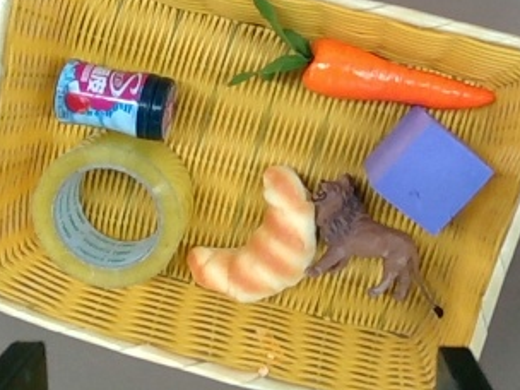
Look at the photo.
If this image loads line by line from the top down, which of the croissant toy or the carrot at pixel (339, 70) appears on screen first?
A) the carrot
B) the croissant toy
A
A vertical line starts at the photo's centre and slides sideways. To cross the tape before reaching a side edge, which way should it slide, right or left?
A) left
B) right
A
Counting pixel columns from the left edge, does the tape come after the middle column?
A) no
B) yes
A
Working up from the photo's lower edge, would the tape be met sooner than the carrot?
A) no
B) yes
B
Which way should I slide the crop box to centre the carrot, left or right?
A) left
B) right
B
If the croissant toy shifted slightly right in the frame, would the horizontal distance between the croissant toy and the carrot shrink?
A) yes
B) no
A
